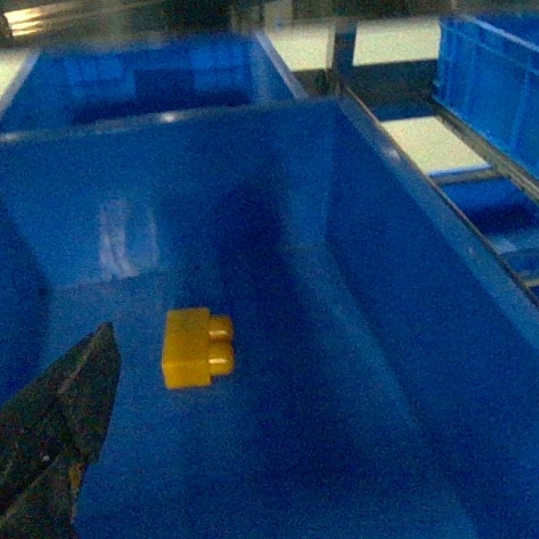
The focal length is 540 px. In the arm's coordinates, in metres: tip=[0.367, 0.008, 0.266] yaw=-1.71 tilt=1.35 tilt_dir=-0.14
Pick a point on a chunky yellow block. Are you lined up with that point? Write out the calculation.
Chunky yellow block: at (197, 347)
Spot straight below the gripper: below the picture
Gap right in the picture ≈ -0.088 m
Gap up in the picture ≈ 0.214 m
Picture right, in the arm's axes = (cos(yaw), sin(yaw)) = (cos(-1.71), sin(-1.71)) = (-0.139, -0.990)
Picture up, in the arm's axes = (-sin(yaw), cos(yaw)) = (0.990, -0.139)
Move = gap right · picture right + gap up · picture up = -0.088 · (-0.139, -0.990) + 0.214 · (0.990, -0.139) = (0.224, 0.057) m
New position = tip + move = (0.367, 0.008) + (0.224, 0.057) = (0.591, 0.065) m
Length of the move = √(0.224² + 0.057²) = 0.231 m
Lined up (within 0.02 m)? 0.231 ≥ 0.02, so no
